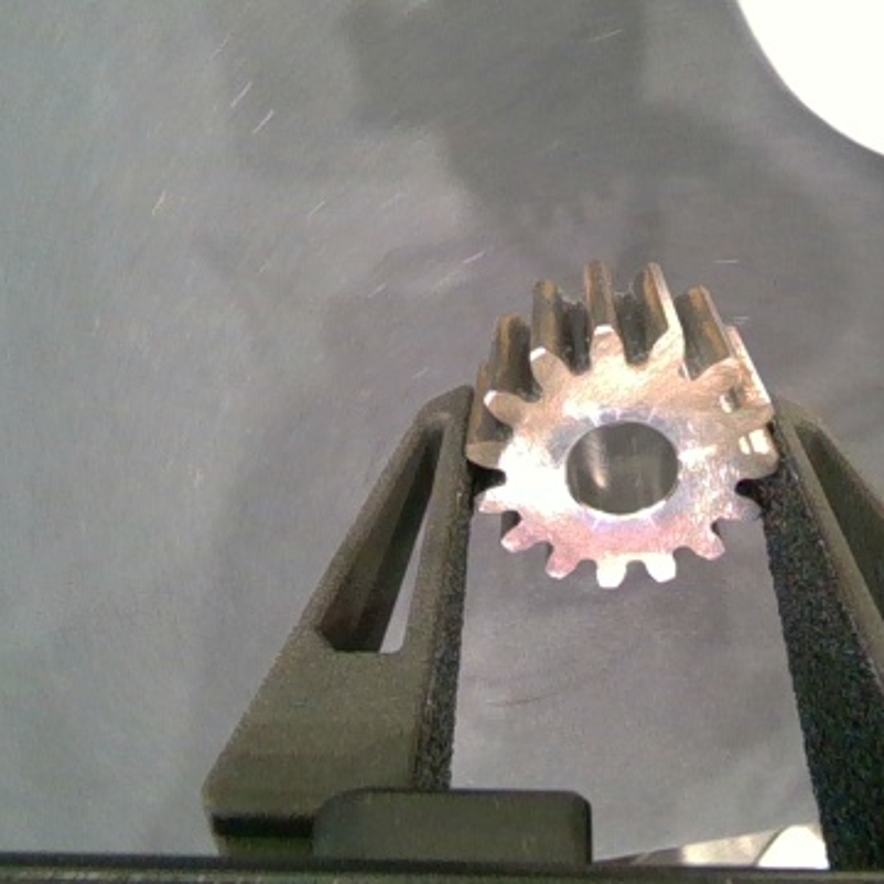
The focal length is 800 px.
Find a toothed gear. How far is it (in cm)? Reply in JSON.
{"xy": [624, 359], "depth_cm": 9.9}
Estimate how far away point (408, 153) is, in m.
0.173
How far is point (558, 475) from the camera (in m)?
0.105
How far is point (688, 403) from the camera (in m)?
0.101
